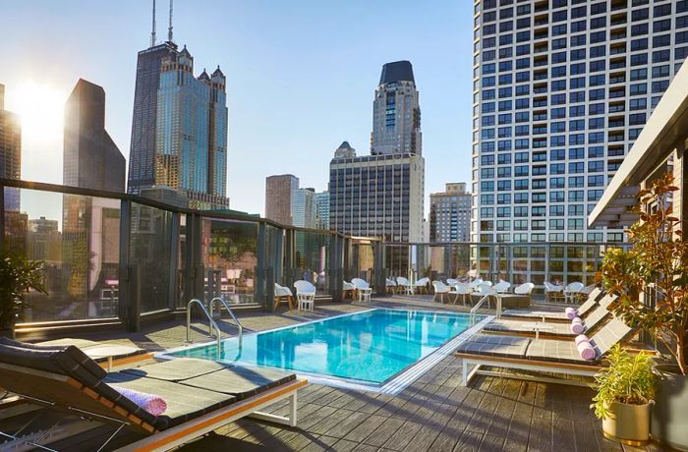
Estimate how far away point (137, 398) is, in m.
2.64
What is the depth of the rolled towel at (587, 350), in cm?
432.4
